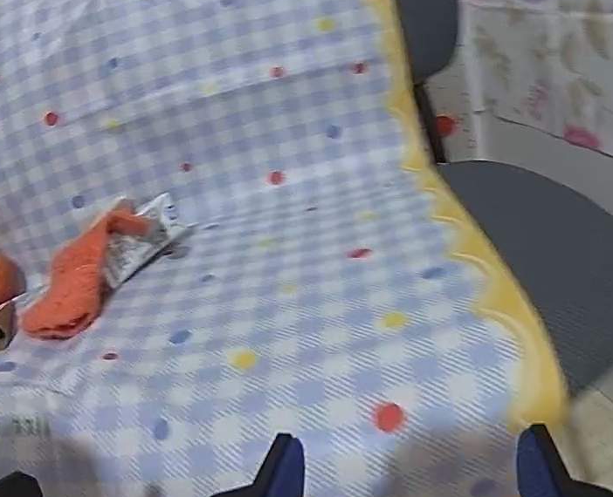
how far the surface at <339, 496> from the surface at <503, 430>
Around 0.088 meters
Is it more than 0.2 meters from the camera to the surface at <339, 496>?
Yes
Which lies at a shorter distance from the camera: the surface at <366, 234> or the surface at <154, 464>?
The surface at <154, 464>
